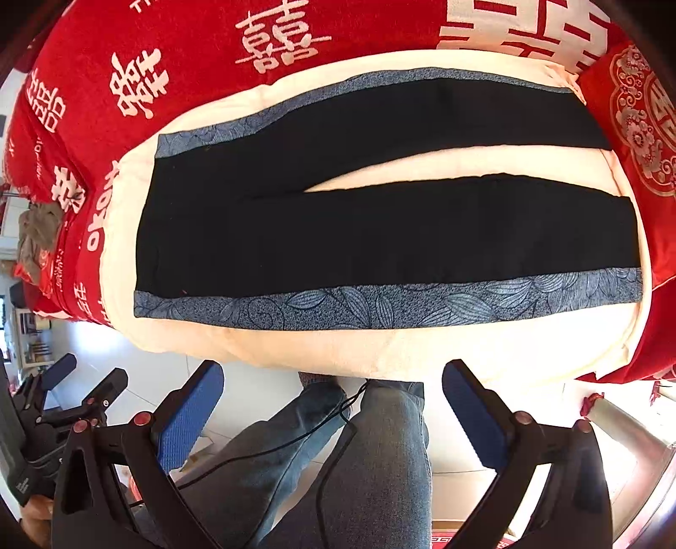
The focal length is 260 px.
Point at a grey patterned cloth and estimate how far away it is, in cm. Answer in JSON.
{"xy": [409, 305], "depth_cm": 27.1}
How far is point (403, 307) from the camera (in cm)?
27.3
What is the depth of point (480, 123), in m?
0.251
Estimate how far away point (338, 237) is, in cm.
29.5
